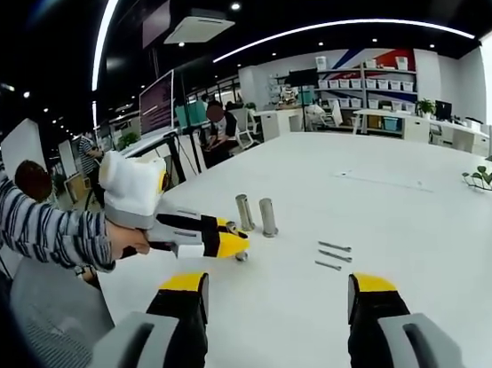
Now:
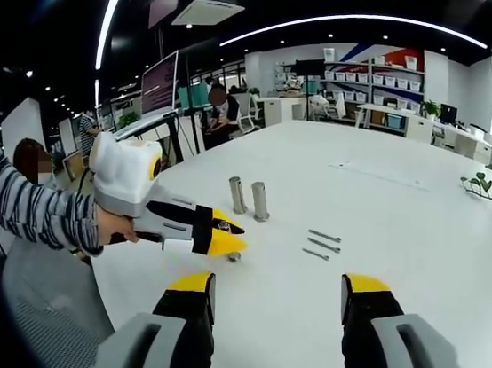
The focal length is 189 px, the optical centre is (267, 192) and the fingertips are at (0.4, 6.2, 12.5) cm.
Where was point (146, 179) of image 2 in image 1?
[156, 193]
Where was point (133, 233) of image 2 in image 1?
[147, 244]
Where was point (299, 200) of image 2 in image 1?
[306, 213]
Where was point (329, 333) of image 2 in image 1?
[335, 336]
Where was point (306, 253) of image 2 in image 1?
[318, 265]
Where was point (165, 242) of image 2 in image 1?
[179, 248]
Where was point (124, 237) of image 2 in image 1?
[136, 250]
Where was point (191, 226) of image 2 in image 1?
[200, 232]
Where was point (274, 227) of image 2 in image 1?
[284, 241]
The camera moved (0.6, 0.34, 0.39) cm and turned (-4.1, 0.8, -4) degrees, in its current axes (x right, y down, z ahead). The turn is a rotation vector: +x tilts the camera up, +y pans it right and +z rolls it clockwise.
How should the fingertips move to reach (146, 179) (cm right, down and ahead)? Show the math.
Same point in image 1: (156, 193)
Lens distortion: too large to triangulate
Depth ≈ 15.0 cm
Right of the camera ≈ -11.3 cm
Down from the camera ≈ -1.3 cm
From the fingertips = (right, down, depth) − fingertips = (-11.3, -1.3, 15.0) − (0.4, 6.2, 12.5) = (-11.7, -7.5, 2.5) cm
Between the fingers? no
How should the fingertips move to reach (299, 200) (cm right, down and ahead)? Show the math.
Same point in image 1: (306, 213)
Lens distortion: small
Corrected for the turn = (306, 213) rotated by (4.1, -0.8, 4) degrees = (302, 202)
Parallax in x = 302 − 299 = 3 px, too small to triangulate
Depth ≈ 35.5 cm
Right of the camera = (x − centre x) × depth ÷ focal length = (299 − 267) × 35.5 ÷ 189 = 6.0 cm
Down from the camera = (y − centre y) × depth ÷ focal length = (200 − 192) × 35.5 ÷ 189 = 1.5 cm
From the fingertips = (right, down, depth) − fingertips = (6.0, 1.5, 35.5) − (0.4, 6.2, 12.5) = (5.6, -4.7, 23.0) cm
Between the fingers? no
